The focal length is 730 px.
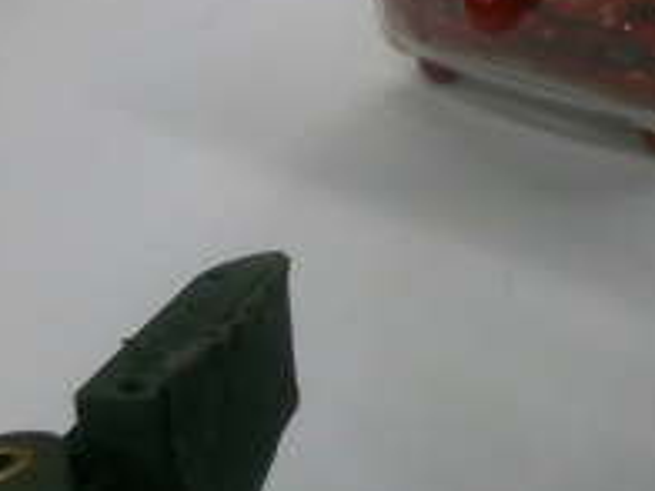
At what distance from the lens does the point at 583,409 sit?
165 millimetres

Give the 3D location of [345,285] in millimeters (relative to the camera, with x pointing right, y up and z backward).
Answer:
(6, -11, -210)

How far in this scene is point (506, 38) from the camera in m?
0.221

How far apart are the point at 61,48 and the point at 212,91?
0.295 feet

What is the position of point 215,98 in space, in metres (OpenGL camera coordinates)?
(-0.041, 0.057, -0.295)

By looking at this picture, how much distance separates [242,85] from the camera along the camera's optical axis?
0.299 metres

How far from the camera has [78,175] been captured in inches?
10.72

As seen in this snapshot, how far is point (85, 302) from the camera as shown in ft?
0.740

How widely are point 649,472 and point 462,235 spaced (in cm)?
9.0

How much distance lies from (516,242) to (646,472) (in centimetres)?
7.9

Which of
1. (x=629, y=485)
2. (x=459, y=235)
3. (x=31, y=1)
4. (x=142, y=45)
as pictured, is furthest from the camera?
(x=31, y=1)

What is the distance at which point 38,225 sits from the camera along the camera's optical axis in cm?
25.6

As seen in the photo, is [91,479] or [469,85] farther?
[469,85]

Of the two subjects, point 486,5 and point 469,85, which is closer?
point 486,5

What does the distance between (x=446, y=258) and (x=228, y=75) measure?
5.57 inches

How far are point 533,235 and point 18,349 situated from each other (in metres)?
0.146

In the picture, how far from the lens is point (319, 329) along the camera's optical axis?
20.1 centimetres

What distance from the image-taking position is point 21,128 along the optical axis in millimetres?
302

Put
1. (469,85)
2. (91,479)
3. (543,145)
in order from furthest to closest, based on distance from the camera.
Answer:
(469,85) > (543,145) > (91,479)

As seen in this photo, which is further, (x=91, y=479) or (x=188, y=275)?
(x=188, y=275)

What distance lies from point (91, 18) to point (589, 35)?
25.0cm

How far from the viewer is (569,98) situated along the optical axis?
21.9cm

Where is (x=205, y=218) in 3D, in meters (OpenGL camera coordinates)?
(-0.037, 0.009, -0.243)
